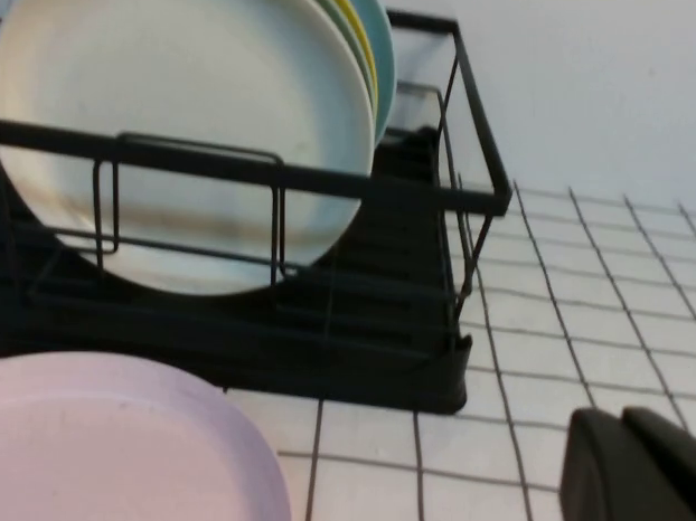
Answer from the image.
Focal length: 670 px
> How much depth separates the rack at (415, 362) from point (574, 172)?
~213 millimetres
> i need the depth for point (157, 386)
~320 millimetres
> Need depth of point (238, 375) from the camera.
~339 millimetres
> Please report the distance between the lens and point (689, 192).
~569 millimetres
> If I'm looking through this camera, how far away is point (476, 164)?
~565 millimetres
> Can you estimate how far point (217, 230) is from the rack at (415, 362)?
~128 millimetres
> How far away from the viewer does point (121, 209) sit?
~361 millimetres
